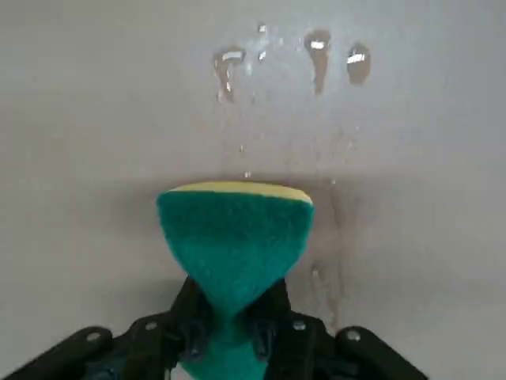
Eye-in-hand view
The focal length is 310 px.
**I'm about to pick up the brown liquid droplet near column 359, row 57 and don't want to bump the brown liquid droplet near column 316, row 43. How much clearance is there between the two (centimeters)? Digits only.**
1

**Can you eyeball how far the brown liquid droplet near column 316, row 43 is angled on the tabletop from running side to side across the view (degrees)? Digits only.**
88

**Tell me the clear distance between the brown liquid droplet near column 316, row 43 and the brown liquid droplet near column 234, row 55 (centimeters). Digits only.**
3

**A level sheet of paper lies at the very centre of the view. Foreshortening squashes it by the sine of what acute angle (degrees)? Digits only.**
78

